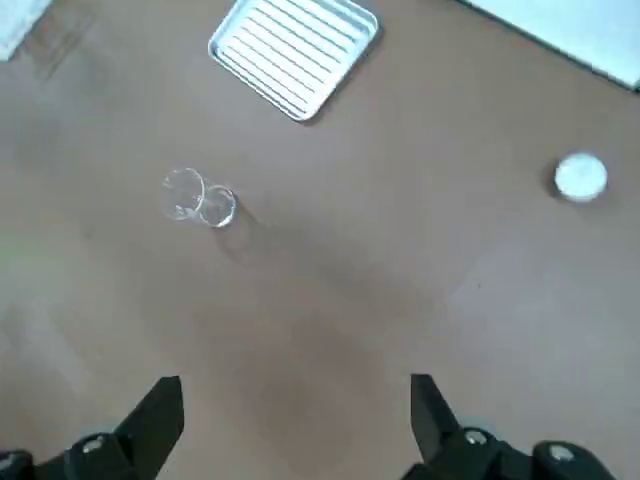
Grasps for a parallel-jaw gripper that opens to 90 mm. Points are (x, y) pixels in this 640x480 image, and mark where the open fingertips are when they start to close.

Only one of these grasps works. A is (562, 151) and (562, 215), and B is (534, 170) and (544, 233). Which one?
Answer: A

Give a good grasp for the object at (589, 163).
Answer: [[550, 162], [598, 203]]

